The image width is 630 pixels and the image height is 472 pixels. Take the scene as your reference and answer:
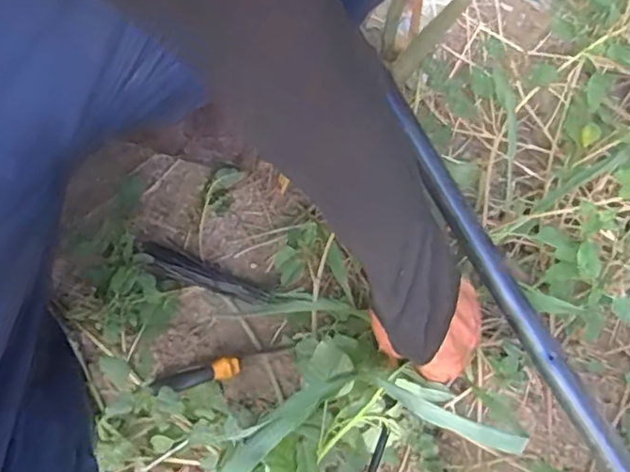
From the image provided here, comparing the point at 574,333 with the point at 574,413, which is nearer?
the point at 574,413

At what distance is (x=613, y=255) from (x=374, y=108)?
42.6cm

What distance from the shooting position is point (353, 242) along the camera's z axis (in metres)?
0.372

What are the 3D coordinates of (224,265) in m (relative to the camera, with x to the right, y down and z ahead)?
(-0.093, 0.030, 0.607)

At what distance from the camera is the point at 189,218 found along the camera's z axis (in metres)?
0.621

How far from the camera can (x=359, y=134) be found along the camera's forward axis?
1.049ft

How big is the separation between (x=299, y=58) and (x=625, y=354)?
510 millimetres

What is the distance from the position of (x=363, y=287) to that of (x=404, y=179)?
282 mm

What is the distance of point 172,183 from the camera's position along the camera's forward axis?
63.3 cm

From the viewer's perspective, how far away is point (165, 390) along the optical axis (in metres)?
0.538

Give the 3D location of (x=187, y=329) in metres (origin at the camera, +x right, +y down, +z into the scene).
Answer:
(-0.132, 0.097, 0.618)

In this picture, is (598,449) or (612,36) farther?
(612,36)

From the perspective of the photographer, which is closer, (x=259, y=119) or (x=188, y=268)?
(x=259, y=119)

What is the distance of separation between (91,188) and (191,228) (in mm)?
112

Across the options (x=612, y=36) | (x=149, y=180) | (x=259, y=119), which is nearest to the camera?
(x=259, y=119)

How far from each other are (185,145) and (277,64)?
0.319 meters

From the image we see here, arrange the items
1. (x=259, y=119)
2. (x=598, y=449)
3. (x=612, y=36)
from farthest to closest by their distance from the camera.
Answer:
(x=612, y=36)
(x=598, y=449)
(x=259, y=119)

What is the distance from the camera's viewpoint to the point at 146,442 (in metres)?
0.599

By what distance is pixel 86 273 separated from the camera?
1.887 ft

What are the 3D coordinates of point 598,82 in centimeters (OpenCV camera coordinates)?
(27.3, -14.8, 56.7)

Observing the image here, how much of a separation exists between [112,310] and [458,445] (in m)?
0.359

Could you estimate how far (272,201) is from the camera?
632 mm

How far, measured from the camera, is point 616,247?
2.033ft
